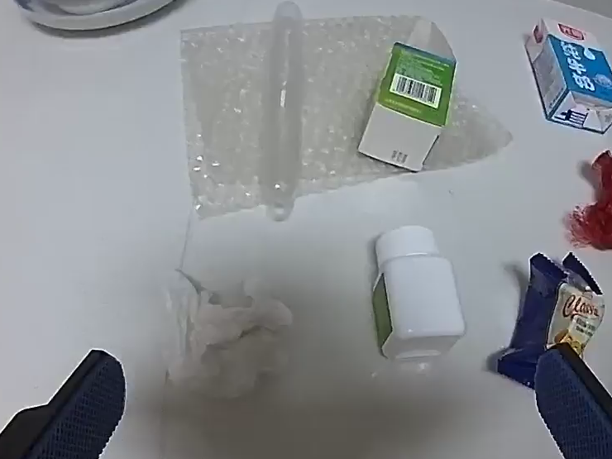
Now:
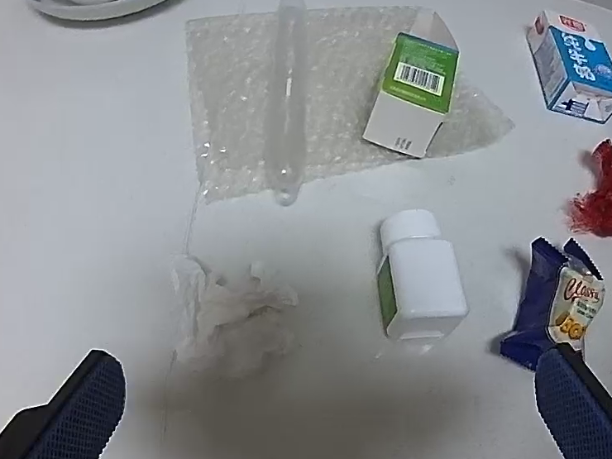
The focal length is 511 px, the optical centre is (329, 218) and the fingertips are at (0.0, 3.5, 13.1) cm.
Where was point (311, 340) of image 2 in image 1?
[306, 358]
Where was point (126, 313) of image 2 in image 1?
[120, 329]
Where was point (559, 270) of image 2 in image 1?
[558, 286]
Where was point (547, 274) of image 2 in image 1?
[546, 291]
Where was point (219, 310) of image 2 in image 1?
[212, 330]
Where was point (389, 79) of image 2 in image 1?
[385, 91]
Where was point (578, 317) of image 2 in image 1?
[577, 335]
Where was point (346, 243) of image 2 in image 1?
[341, 259]
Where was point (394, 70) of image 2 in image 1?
[389, 82]
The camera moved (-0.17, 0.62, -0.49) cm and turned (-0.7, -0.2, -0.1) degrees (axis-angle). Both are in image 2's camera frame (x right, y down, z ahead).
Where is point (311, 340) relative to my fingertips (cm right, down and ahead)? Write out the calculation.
Match in image 1: (306, 358)
Lens distortion: too large to triangulate
Depth by eye ≈ 28.5 cm
Right of the camera = (x − centre x) × depth / focal length = (311 − 329) × 28.5 / 511 = -1.0 cm
Down from the camera = (y − centre y) × depth / focal length = (340 − 218) × 28.5 / 511 = 6.8 cm
Offset = (right, down, depth) − fingertips = (-1.0, 6.8, 28.5) − (0.0, 3.5, 13.1) = (-1.0, 3.3, 15.4) cm
Between the fingers? no
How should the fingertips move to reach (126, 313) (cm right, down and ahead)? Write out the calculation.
Match in image 1: (120, 329)
Lens distortion: too large to triangulate
Depth by eye ≈ 27.7 cm
Right of the camera ≈ -11.8 cm
Down from the camera ≈ 5.6 cm
Offset = (right, down, depth) − fingertips = (-11.8, 5.6, 27.7) − (0.0, 3.5, 13.1) = (-11.8, 2.1, 14.6) cm
Between the fingers? no
